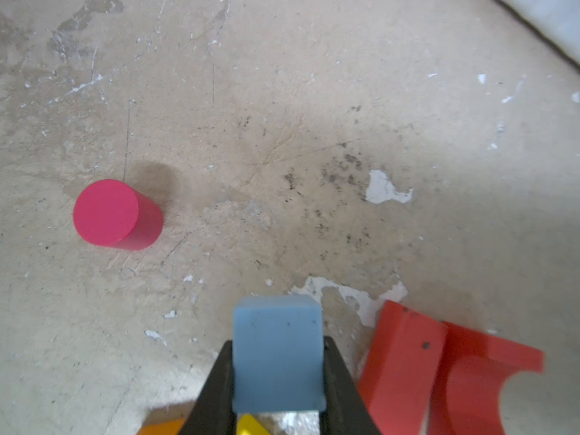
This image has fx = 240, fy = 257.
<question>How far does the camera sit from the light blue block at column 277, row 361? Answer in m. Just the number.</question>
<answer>0.08</answer>
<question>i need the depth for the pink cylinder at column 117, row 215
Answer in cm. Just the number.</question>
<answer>11</answer>
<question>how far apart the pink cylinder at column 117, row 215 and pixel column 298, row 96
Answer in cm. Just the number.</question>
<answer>13</answer>
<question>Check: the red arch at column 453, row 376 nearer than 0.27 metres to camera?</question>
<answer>Yes</answer>
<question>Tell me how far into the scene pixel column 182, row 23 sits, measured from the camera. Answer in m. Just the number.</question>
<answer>0.16</answer>
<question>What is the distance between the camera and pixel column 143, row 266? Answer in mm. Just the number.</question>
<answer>133</answer>
